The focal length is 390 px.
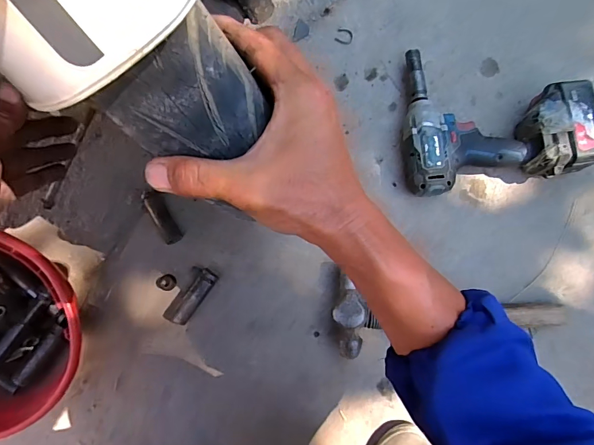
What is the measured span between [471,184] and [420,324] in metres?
0.355

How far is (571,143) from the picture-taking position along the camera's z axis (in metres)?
0.461

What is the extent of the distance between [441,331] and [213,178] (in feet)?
0.561

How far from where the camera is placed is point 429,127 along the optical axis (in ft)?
1.636

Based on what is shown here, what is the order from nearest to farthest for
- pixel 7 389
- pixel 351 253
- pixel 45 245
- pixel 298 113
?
pixel 298 113 → pixel 351 253 → pixel 7 389 → pixel 45 245

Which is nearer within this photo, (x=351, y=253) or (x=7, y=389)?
(x=351, y=253)

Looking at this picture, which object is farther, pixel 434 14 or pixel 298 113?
pixel 434 14

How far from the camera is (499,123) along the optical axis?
54.4 centimetres

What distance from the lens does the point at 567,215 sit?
1.709ft

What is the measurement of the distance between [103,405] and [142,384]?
2.32 inches

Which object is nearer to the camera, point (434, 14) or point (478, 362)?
point (478, 362)

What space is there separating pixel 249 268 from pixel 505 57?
0.478 metres

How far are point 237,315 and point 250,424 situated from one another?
14.2 centimetres

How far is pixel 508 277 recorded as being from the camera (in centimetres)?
51.6

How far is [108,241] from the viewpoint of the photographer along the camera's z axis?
0.566 meters

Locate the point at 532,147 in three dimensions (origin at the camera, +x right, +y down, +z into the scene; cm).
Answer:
(30.1, -9.6, 48.4)

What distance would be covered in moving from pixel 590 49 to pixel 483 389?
55.7 cm

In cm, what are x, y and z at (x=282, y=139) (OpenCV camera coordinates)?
(-0.8, -4.7, 22.5)

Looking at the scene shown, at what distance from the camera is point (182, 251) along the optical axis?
567 mm

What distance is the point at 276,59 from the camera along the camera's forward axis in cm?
23.0

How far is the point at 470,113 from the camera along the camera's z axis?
21.63 inches

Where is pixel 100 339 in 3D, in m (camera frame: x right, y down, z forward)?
(-0.265, 0.159, 0.554)

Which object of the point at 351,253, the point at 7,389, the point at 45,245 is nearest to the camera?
the point at 351,253
